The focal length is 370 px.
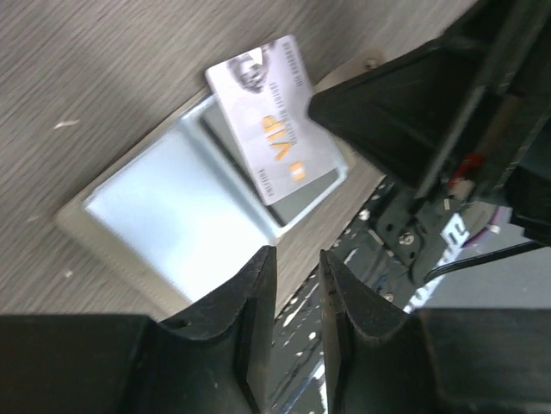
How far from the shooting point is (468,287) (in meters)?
0.366

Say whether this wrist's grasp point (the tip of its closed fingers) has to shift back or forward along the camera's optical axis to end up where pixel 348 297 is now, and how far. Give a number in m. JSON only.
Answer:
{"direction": "back", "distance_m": 0.059}

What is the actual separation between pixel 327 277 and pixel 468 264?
233 mm

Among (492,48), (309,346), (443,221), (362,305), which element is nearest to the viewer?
(362,305)

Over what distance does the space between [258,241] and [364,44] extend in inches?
5.96

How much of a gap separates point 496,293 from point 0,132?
44.6cm

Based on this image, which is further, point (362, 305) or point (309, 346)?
point (309, 346)

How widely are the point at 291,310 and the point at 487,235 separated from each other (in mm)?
228

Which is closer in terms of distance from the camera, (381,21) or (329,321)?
(329,321)

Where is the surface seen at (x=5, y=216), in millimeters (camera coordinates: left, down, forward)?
(127, 4, 184)

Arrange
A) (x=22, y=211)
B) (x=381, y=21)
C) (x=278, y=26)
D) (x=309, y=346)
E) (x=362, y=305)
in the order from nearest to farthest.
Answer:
1. (x=362, y=305)
2. (x=22, y=211)
3. (x=278, y=26)
4. (x=381, y=21)
5. (x=309, y=346)

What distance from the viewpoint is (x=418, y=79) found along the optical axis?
0.156 m

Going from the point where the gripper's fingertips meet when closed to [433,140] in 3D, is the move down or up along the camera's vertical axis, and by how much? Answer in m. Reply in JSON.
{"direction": "up", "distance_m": 0.048}

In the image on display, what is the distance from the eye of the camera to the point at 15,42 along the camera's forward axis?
0.562 feet

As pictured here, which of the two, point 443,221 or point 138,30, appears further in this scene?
point 443,221

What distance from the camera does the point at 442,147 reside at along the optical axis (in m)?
0.147

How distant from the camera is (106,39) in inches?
7.30

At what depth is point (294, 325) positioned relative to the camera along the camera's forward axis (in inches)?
10.87

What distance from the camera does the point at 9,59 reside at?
17.2cm

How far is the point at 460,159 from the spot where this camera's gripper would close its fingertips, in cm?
8.5

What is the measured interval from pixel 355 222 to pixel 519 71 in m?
0.167

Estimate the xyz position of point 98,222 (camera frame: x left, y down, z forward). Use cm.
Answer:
(9.1, 0.8, 19.9)

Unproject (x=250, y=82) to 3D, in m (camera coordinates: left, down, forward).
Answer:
(0.013, -0.069, 0.209)

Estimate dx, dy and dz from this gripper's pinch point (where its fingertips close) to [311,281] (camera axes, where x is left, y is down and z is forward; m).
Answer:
(-0.018, 0.036, 0.126)

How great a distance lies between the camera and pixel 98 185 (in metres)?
0.196

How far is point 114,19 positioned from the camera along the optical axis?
18.5cm

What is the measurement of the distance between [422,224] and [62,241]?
0.255m
